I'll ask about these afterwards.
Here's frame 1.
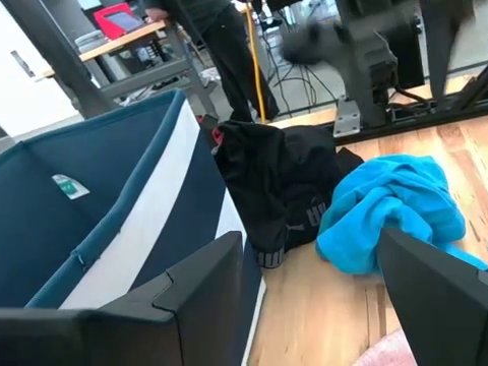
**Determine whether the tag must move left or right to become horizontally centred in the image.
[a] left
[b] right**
b

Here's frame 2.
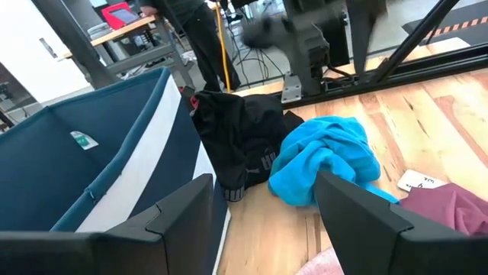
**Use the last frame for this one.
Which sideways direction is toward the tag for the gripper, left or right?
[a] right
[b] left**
b

